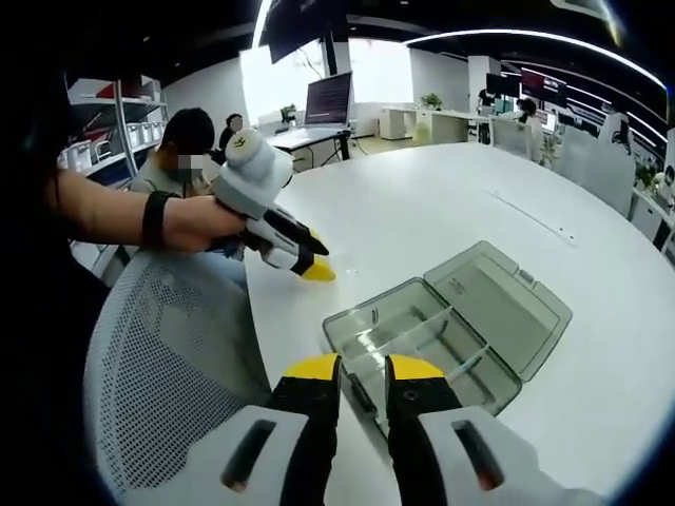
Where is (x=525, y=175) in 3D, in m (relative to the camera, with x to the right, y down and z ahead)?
(0.626, -0.302, 0.597)

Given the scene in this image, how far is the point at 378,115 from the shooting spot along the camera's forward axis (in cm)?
420.7

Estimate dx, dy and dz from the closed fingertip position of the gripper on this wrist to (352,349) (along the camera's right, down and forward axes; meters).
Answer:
(-0.013, 0.044, 0.099)

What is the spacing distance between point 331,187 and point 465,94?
21.171 feet

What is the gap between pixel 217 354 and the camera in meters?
0.196

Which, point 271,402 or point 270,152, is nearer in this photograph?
point 271,402

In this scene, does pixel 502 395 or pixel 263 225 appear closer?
pixel 502 395

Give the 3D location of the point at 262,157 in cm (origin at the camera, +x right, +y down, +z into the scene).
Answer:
(-8.1, -8.7, 16.8)

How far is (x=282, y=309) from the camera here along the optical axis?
280 mm

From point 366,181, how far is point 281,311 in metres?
0.435

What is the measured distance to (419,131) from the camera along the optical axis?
3.563 meters

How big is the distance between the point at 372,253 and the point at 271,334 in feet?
0.632

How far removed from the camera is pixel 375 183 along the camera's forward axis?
0.567 meters

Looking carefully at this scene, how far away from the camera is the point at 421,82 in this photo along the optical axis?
3.937 m

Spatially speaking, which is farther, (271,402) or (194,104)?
(194,104)

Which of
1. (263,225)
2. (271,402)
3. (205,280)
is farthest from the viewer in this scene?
(205,280)

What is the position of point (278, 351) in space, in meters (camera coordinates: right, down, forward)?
(-0.088, 0.108, 0.231)

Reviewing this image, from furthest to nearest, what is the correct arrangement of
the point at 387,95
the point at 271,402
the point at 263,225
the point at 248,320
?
the point at 387,95 > the point at 248,320 > the point at 263,225 > the point at 271,402

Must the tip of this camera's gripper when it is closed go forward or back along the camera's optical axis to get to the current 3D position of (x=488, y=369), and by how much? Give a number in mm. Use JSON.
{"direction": "forward", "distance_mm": 34}

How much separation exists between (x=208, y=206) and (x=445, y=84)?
20.825 ft

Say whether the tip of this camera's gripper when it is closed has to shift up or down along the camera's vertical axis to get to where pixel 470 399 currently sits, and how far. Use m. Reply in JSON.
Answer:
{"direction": "down", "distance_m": 0.082}

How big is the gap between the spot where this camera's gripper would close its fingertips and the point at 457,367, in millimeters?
127

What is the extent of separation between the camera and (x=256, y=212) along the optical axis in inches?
7.75

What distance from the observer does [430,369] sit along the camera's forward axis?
0.280 feet

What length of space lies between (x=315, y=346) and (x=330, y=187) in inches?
17.86

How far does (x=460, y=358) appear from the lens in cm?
19.7

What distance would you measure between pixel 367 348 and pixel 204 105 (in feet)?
15.174
